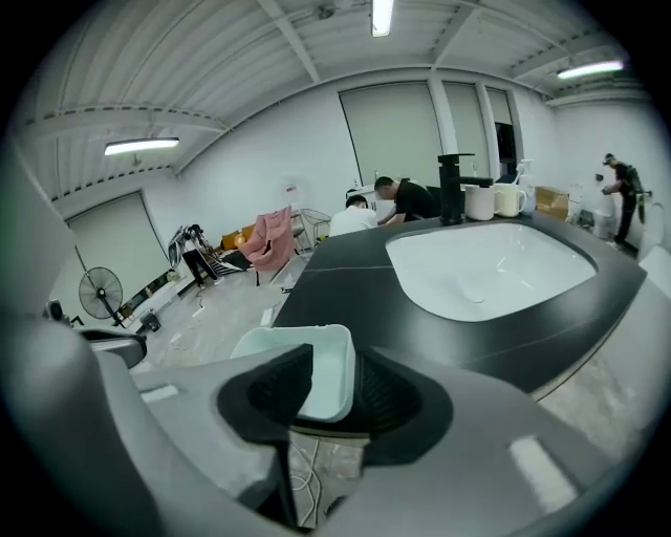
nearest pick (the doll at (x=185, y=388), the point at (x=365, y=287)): no doll visible
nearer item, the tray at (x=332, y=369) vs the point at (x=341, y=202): the tray at (x=332, y=369)
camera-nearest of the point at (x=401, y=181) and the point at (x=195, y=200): the point at (x=401, y=181)
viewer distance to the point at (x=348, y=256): 34.1 cm
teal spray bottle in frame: no
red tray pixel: not in frame
